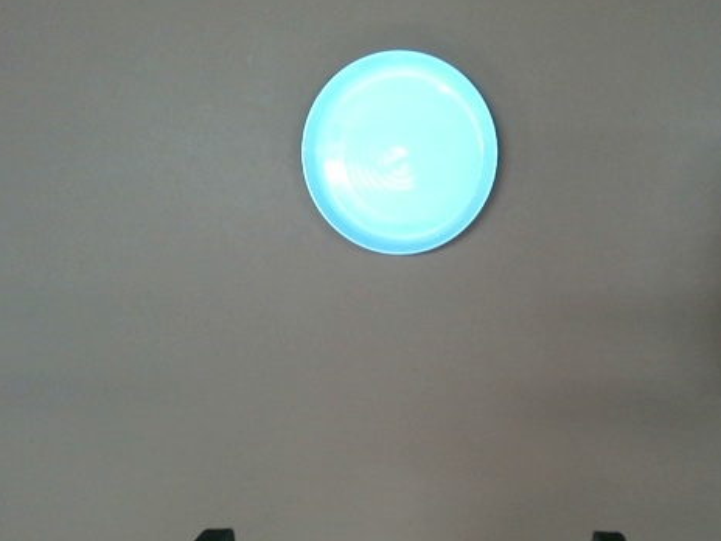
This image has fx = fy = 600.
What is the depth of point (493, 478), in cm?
63.5
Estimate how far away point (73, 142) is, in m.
0.595
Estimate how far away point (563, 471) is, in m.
0.630
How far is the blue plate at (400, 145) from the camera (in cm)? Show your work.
Actual span ≈ 18.6 cm
Edge pixels: (399, 50), (399, 254)
Span in the image = 254 - 50 = 204 px
Depth = focal length · actual span / span in the image = 600 · 18.6 / 204 = 54.7 cm
